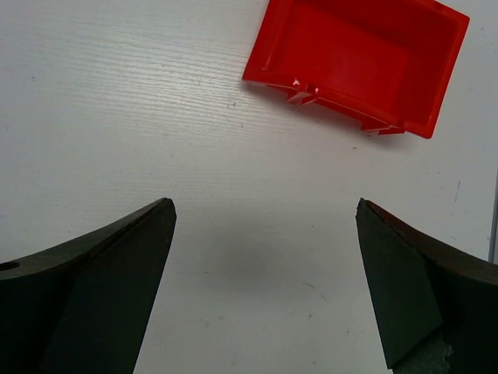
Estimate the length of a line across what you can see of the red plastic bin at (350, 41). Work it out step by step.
Real size ~ 18.1 cm
Edge pixels: (266, 13), (450, 74)
Size in pixels = sqrt((450 - 266)**2 + (74 - 13)**2) = 194 px
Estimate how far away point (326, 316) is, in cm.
38.9
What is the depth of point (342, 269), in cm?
38.9
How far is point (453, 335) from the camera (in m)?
0.069
